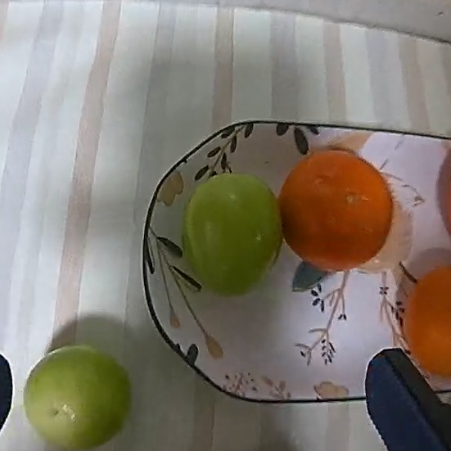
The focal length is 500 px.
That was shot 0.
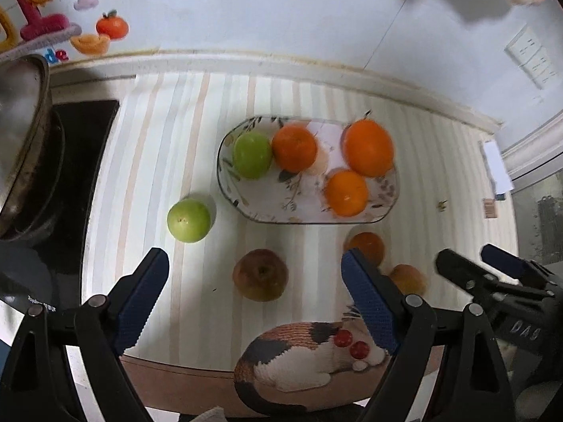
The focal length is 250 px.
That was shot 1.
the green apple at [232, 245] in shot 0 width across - 5.0 cm
